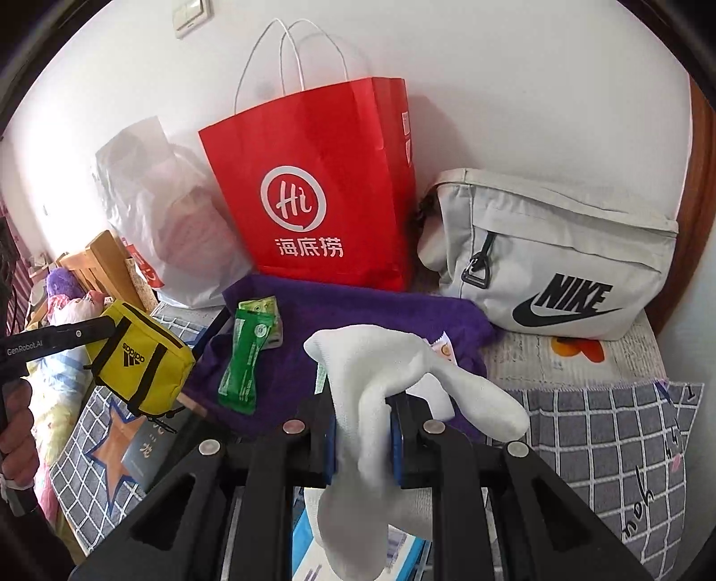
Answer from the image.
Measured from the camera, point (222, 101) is 31 cm away.
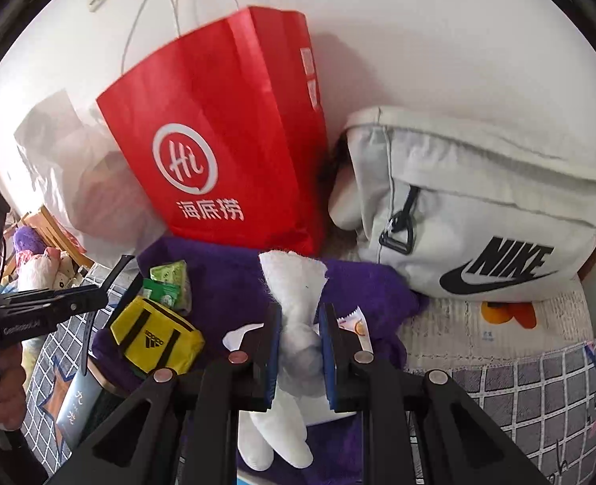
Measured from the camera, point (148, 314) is 23 cm away.
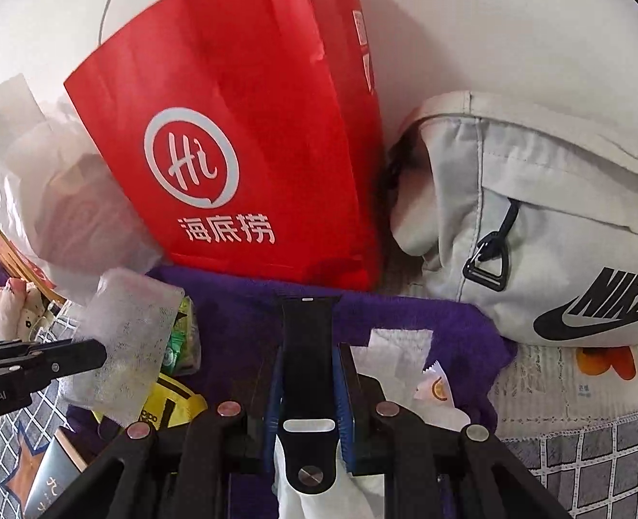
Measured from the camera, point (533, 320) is 17 cm away.
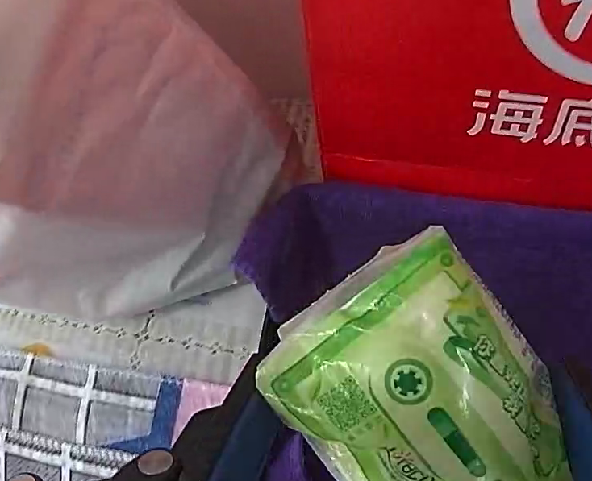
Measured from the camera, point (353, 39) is 17 cm away.
